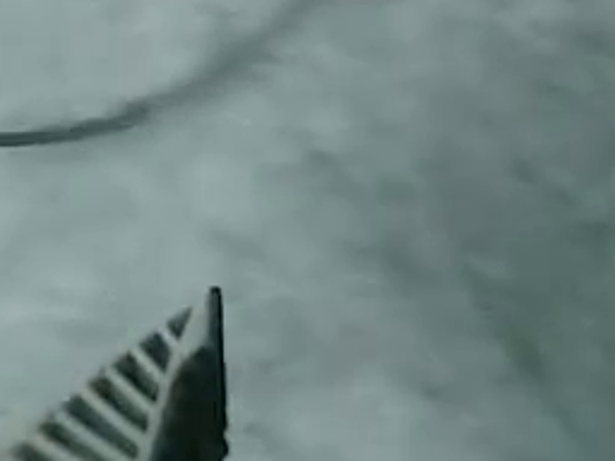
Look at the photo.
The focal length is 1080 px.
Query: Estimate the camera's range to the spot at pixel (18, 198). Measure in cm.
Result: 26.4 centimeters.
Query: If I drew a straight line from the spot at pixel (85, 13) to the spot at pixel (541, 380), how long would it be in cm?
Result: 14.4 centimeters.
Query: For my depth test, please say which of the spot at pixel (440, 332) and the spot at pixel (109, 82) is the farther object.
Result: The spot at pixel (109, 82).
